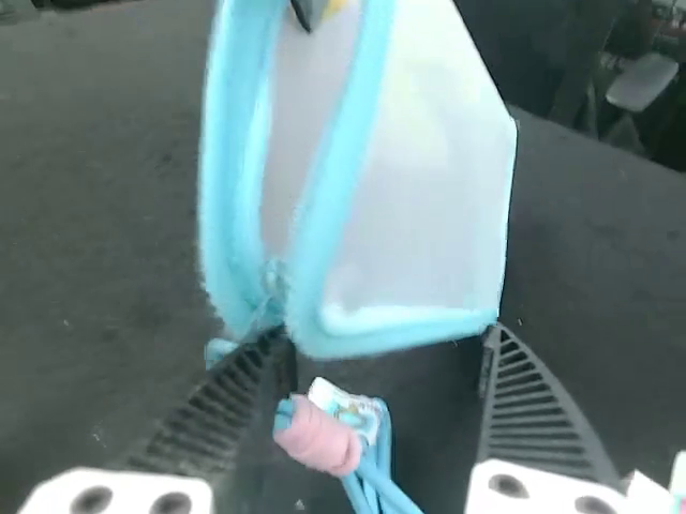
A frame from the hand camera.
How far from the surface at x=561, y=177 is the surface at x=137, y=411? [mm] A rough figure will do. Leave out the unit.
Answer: 321
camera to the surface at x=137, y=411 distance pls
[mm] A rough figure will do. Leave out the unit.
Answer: 215
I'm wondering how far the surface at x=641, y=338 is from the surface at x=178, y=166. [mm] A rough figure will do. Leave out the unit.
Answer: 309
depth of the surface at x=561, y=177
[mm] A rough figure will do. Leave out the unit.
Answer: 365
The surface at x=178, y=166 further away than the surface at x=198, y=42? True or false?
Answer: false
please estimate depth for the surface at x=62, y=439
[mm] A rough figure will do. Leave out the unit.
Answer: 203
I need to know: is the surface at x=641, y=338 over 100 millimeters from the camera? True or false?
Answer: true
